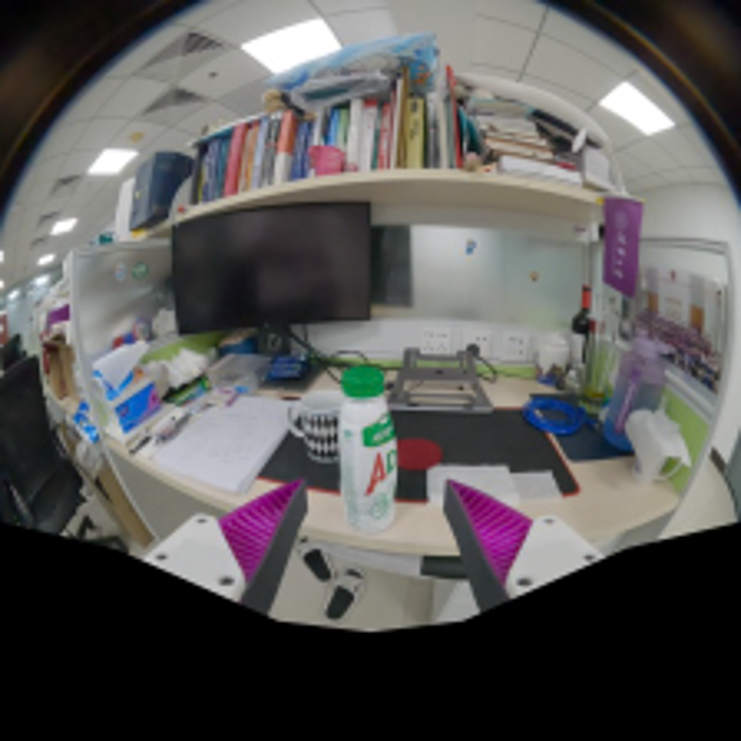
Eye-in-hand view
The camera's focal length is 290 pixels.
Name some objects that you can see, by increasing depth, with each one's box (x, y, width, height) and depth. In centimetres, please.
- white bottle with green cap: [341, 367, 56, 166], 25.2 cm
- white paper: [513, 470, 49, 33], 33.8 cm
- white paper: [427, 466, 92, 40], 36.6 cm
- black desk mat: [543, 394, 89, 69], 40.6 cm
- black and white mug: [288, 390, 56, 73], 41.2 cm
- white paper: [155, 397, 133, 96], 44.9 cm
- black desk mat: [261, 410, 318, 93], 47.0 cm
- book: [275, 109, 23, 76], 51.2 cm
- blue coiled cable: [523, 397, 66, 40], 52.1 cm
- black monitor: [172, 202, 198, 132], 69.7 cm

